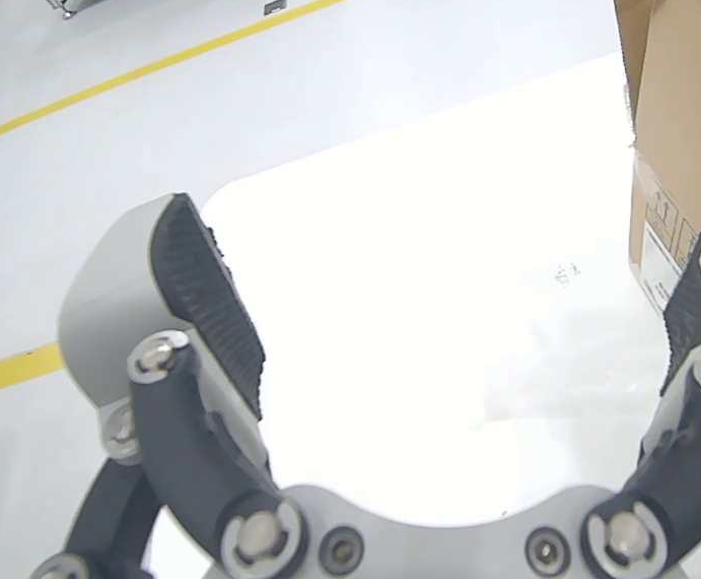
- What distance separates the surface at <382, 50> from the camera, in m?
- The camera is 1.767m from the surface at <382, 50>.
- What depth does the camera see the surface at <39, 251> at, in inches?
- Depth: 74.9in.
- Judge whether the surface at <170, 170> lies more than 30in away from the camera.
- yes
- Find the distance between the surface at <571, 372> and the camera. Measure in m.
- The camera is 0.392m from the surface at <571, 372>.
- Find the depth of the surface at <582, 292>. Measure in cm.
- Its depth is about 41.6cm.
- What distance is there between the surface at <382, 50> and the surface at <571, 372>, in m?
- It comes to 1.693m.
